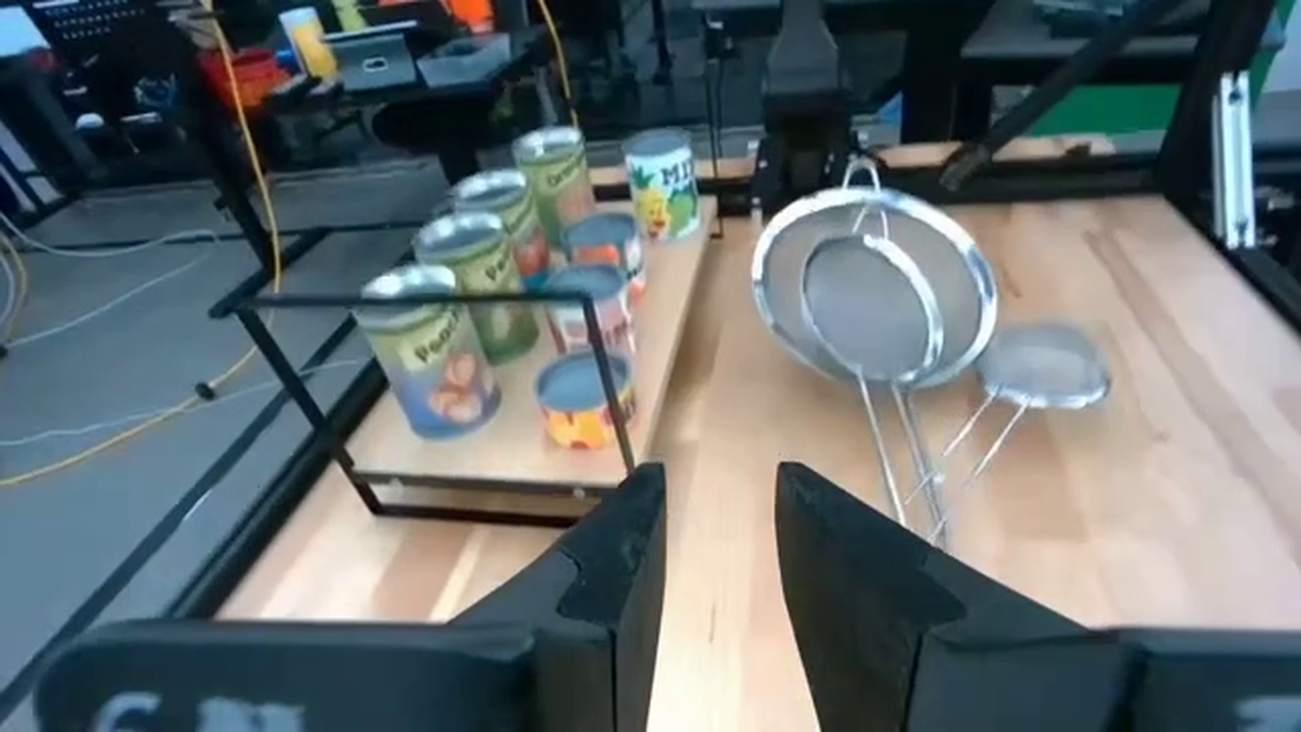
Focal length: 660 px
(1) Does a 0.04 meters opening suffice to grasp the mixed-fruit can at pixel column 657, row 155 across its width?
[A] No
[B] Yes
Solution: A
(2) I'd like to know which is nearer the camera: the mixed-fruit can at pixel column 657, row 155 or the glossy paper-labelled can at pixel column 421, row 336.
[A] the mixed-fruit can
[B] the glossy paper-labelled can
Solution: B
